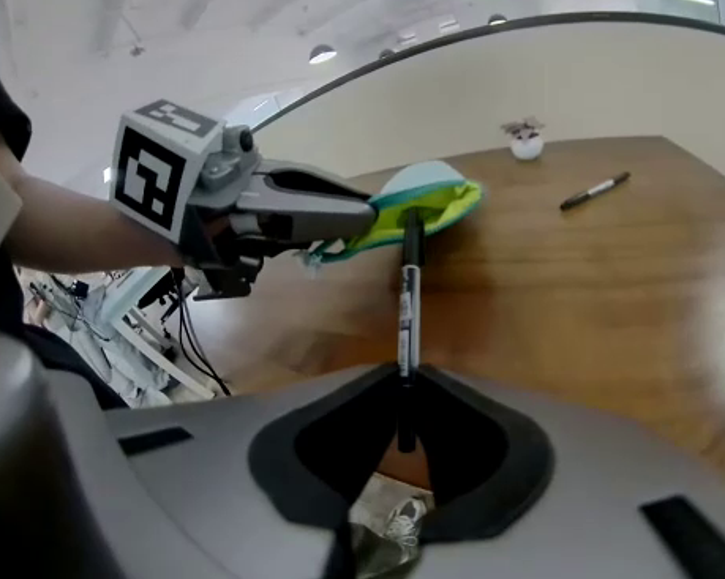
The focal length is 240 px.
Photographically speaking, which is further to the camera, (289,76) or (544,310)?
(289,76)

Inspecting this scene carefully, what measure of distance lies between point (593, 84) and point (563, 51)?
93 millimetres

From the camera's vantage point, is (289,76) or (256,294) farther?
(289,76)

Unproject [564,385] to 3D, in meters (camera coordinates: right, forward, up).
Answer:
(0.119, 0.113, -0.066)

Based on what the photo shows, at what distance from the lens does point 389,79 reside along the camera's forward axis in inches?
16.53

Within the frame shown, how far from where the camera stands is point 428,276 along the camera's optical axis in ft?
0.775

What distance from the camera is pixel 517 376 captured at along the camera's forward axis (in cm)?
13.4

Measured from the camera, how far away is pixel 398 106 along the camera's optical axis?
46.0cm

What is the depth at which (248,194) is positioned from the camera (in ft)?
0.506

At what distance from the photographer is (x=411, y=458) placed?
13.4cm

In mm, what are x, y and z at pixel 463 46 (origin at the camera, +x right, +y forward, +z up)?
(183, 296, 488)

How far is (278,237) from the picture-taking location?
0.571ft

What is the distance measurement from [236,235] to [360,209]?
0.094 m

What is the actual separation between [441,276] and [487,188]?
0.202 meters

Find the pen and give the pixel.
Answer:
(408, 308)

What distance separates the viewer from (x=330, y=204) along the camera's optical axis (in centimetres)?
16.9

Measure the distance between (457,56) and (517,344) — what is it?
552mm

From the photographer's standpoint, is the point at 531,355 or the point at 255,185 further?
the point at 255,185
